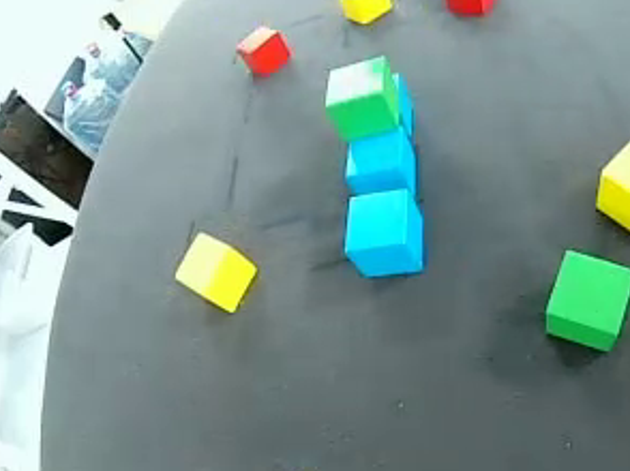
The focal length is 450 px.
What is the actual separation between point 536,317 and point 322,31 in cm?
31.6

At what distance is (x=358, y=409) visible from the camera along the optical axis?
199mm

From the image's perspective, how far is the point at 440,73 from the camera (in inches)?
11.31

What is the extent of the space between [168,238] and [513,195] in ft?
0.79

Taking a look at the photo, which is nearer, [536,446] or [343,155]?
[536,446]

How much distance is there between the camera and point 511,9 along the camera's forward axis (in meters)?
0.30

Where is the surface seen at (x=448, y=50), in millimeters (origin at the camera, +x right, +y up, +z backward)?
(85, 136, -298)

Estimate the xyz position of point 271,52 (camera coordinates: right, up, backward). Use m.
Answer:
(-0.047, 0.154, -0.364)

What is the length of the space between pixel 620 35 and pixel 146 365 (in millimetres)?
391

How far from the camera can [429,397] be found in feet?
0.61

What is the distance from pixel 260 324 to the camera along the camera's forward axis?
0.816ft

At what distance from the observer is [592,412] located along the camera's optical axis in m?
0.15

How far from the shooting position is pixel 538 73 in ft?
0.83

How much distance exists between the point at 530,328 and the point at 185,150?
308 millimetres

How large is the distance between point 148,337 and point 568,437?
26.1cm

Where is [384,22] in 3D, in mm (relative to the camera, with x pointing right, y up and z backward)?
(44, 180, -350)

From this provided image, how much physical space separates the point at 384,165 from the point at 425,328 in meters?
0.08

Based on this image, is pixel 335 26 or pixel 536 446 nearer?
pixel 536 446

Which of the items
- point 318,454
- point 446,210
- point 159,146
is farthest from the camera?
point 159,146

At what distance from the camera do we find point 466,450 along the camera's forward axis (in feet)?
0.55

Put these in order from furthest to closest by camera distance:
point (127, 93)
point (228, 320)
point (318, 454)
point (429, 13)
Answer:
point (127, 93), point (429, 13), point (228, 320), point (318, 454)

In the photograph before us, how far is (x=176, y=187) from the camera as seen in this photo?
354mm
